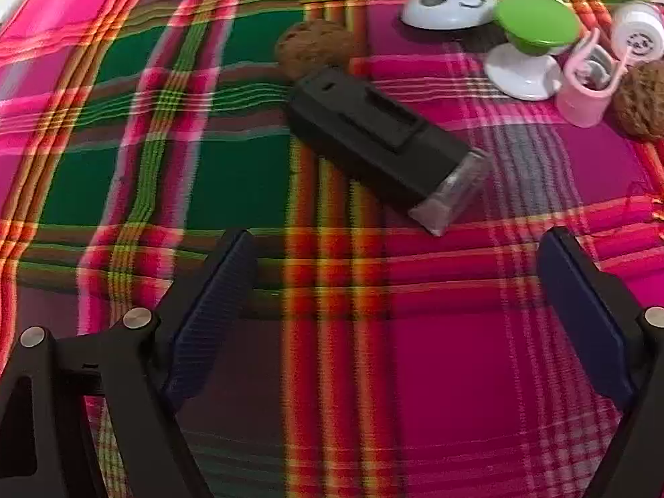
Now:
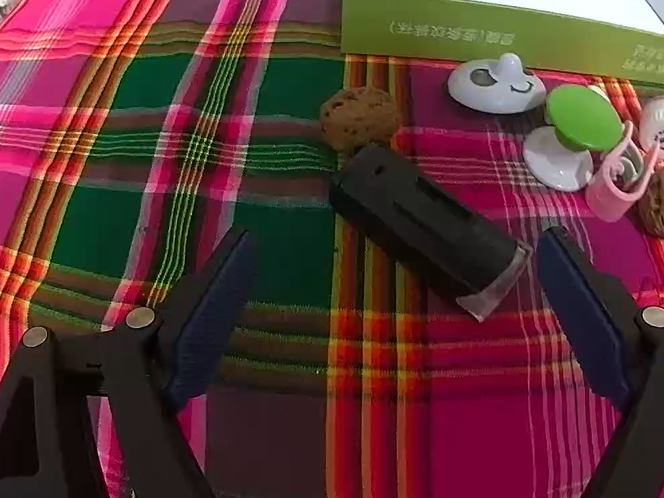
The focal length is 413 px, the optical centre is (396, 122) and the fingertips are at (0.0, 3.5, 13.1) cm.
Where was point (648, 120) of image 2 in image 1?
[617, 26]
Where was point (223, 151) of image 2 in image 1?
[191, 100]
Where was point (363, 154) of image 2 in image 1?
[315, 76]
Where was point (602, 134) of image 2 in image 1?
[557, 31]
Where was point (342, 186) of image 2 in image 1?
[293, 107]
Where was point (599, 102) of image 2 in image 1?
[553, 4]
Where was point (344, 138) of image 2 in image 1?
[299, 66]
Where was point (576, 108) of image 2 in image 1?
[526, 9]
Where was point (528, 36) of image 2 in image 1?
out of view
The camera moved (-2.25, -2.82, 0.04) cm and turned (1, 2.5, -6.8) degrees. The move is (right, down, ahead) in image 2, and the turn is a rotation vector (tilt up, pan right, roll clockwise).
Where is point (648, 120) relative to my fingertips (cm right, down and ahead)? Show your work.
Same point in image 1: (617, 26)
Lens distortion: too large to triangulate
Depth by eye ≈ 17.1 cm
Right of the camera ≈ 12.0 cm
Down from the camera ≈ -0.1 cm
Offset = (right, down, depth) − fingertips = (12.0, -0.1, 17.1) − (0.0, 3.5, 13.1) = (12.0, -3.6, 4.0) cm
Between the fingers? no
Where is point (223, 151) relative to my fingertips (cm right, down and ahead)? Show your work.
Same point in image 1: (191, 100)
Lens distortion: too large to triangulate
Depth by eye ≈ 15.2 cm
Right of the camera ≈ -6.8 cm
Down from the camera ≈ 1.1 cm
Offset = (right, down, depth) − fingertips = (-6.8, 1.1, 15.2) − (0.0, 3.5, 13.1) = (-6.8, -2.4, 2.1) cm
Between the fingers? no
